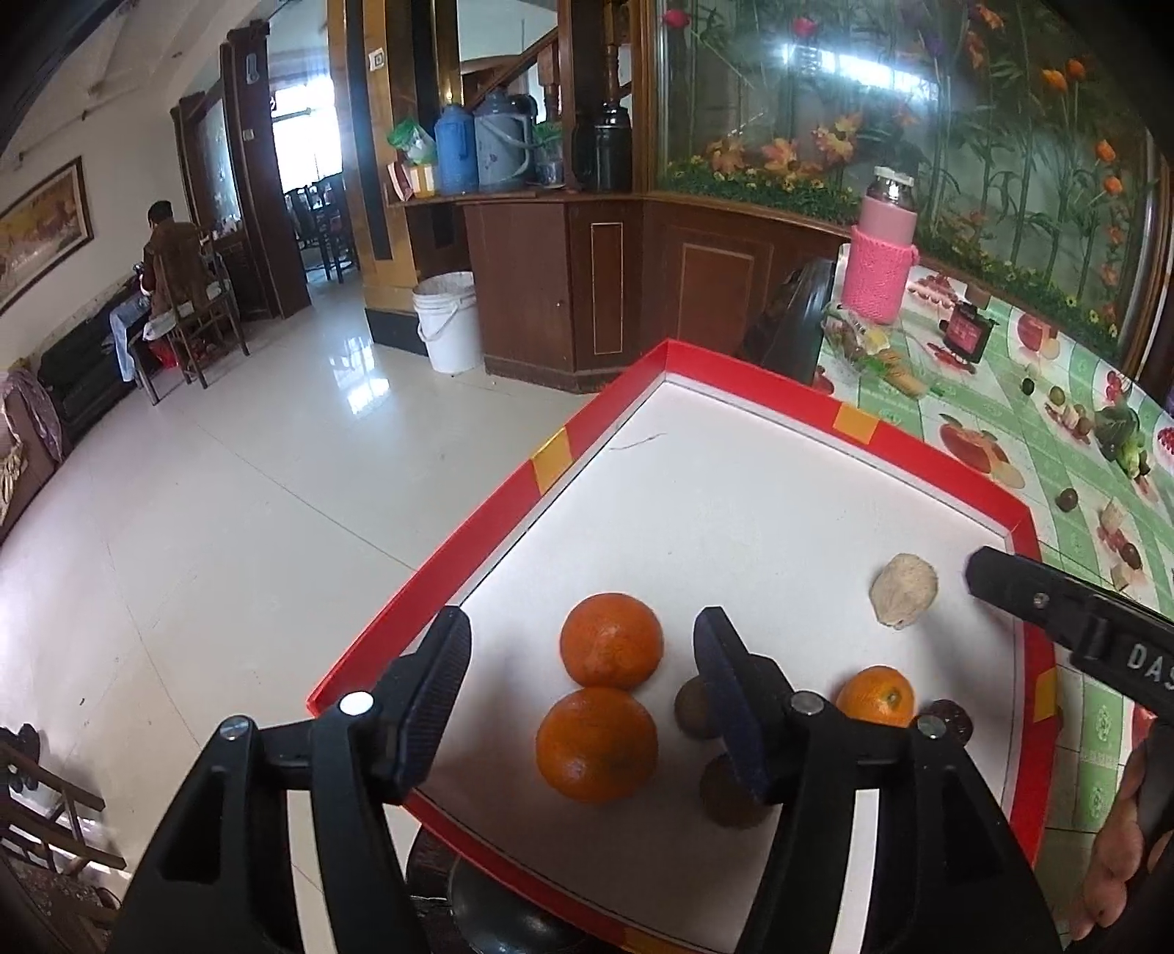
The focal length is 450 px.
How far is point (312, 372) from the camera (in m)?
1.92
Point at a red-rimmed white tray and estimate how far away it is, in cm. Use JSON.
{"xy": [734, 368], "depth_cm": 24.6}
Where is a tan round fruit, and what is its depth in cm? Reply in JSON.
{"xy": [905, 589], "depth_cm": 14.5}
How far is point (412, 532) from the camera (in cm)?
119.8
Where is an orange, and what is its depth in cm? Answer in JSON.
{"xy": [611, 641], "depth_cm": 12.7}
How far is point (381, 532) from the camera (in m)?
1.20
